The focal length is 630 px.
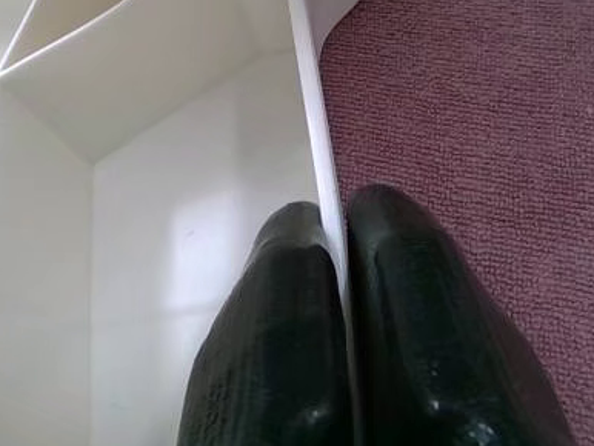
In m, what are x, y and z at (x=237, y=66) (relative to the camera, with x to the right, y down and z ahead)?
(-0.014, -0.037, 0.145)

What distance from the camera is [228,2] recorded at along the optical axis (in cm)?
13.0

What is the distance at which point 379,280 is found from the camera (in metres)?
0.070

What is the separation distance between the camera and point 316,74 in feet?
0.332

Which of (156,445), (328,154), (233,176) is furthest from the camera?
(233,176)

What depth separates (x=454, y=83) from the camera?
12.6 cm

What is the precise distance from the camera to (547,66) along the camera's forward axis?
123 millimetres

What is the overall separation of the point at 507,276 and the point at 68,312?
83 millimetres

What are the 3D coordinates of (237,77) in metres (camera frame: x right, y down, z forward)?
(-0.014, -0.035, 0.146)

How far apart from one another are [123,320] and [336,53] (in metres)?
0.072

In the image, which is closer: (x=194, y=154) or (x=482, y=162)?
(x=482, y=162)

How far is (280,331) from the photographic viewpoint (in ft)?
0.209

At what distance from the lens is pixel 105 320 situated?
128 millimetres

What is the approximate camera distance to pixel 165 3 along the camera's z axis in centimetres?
12.2

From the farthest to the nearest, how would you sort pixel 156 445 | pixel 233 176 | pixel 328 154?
pixel 233 176
pixel 156 445
pixel 328 154

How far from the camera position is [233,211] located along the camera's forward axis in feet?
0.433

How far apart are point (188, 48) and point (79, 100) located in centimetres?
2.6

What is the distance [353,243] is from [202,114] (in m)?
0.075

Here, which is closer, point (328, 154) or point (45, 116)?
point (328, 154)

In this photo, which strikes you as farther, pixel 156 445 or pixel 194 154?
pixel 194 154

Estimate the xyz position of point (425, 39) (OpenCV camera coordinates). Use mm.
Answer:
(27, -39, 131)

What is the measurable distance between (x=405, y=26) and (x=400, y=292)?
0.084 m

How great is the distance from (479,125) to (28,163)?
0.090 meters
